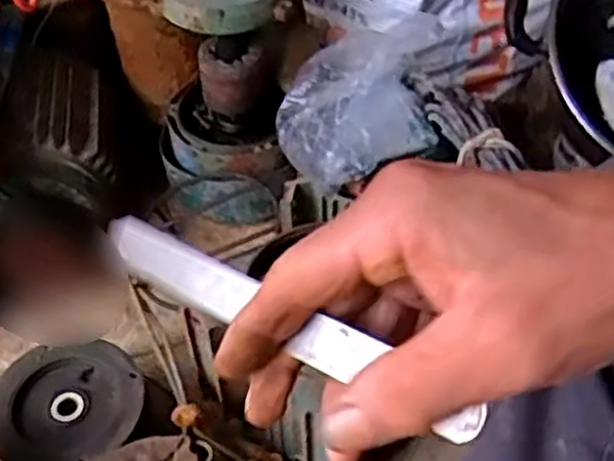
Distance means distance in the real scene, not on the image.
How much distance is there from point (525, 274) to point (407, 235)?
34mm

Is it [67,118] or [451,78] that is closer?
[67,118]

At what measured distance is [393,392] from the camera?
221 millimetres

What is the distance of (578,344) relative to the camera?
0.21 meters

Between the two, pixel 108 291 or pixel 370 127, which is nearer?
pixel 370 127

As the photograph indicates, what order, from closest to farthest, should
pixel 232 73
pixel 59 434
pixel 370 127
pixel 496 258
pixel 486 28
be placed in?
1. pixel 496 258
2. pixel 59 434
3. pixel 370 127
4. pixel 232 73
5. pixel 486 28

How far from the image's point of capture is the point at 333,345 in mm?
257

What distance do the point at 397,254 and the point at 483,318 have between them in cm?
3.1

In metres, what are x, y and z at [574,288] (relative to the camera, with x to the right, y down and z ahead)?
(0.071, 0.015, 0.214)

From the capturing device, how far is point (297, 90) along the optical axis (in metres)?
0.88

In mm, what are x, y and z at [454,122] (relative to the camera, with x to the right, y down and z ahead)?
(143, -105, 782)

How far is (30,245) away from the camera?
0.92 metres

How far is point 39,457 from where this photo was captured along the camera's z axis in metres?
0.68

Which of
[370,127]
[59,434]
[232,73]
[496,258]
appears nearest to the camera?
[496,258]

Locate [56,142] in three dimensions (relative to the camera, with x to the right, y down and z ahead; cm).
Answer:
(-28.9, -10.1, 89.7)

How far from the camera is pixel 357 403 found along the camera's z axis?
22.7 centimetres

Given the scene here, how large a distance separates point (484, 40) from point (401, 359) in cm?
89.4

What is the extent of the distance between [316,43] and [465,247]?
2.779ft

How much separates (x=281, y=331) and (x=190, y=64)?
0.87 metres

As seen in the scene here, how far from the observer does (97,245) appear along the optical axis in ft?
3.04

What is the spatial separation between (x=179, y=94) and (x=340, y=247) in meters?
0.83

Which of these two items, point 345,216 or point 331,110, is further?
point 331,110

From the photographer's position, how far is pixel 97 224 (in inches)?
36.16
